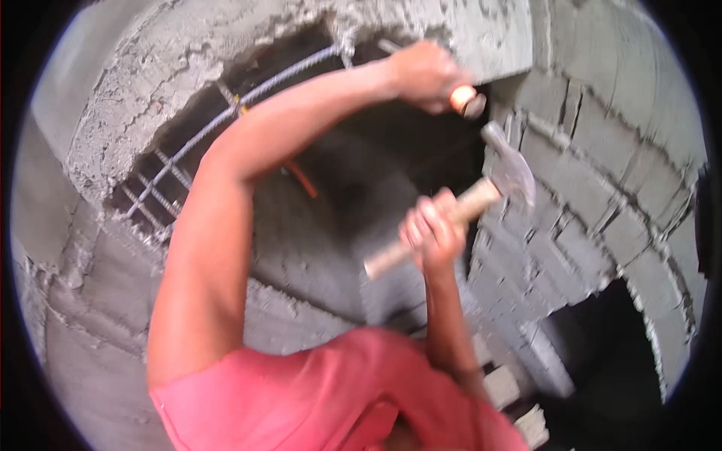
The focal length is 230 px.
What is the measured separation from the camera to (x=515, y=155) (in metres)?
0.22

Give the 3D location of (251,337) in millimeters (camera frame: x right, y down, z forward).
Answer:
(-335, 349, 565)

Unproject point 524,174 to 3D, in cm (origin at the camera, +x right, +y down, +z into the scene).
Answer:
(18.4, -5.3, 21.1)

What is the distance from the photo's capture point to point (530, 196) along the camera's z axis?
0.21m

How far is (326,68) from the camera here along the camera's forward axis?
0.30m

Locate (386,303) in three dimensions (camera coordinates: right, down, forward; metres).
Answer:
(0.213, 0.765, 2.037)

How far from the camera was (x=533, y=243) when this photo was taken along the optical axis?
0.88m

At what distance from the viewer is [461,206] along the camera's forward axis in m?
0.28

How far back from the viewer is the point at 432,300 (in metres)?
0.34

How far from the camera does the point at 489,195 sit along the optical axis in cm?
25.0

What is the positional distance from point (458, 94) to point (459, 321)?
33.8cm

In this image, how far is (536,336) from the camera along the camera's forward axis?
119.8 centimetres

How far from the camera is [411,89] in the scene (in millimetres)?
248

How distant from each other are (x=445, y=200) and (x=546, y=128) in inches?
20.53

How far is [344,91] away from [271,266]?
92.8 cm
